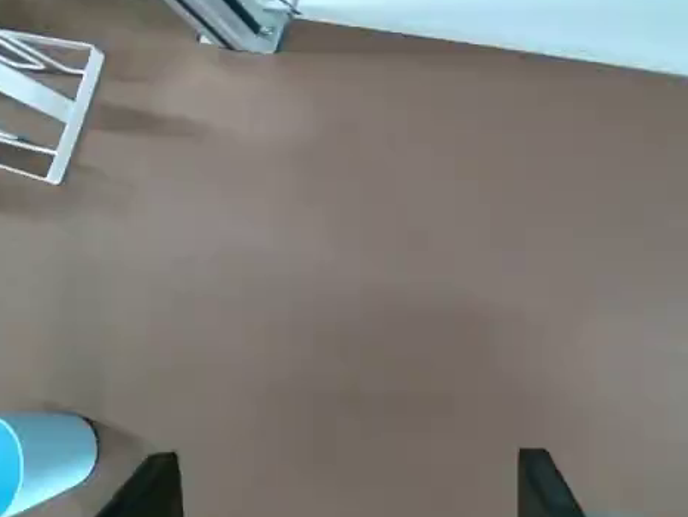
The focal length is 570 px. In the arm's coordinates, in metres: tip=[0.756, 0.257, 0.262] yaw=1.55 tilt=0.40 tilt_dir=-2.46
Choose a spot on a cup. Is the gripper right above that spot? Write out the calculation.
Cup: at (5, 464)
Spot straight below the gripper: (473, 395)
Offset right in the picture ≈ -0.364 m
Offset up in the picture ≈ -0.053 m
Picture right, in the arm's axes = (cos(yaw), sin(yaw)) = (cos(1.55), sin(1.55)) = (0.021, 1.000)
Picture up, in the arm's axes = (-sin(yaw), cos(yaw)) = (-1.000, 0.021)
Move = offset right · picture right + offset up · picture up = -0.364 · (0.021, 1.000) + (-0.053) · (-1.000, 0.021) = (0.045, -0.365) m
New position = tip + move = (0.756, 0.257) + (0.045, -0.365) = (0.801, -0.108) m
Length of the move = √(0.045² + (-0.365)²) = 0.368 m
Lined up (within 0.02 m)? 0.368 ≥ 0.02, so no
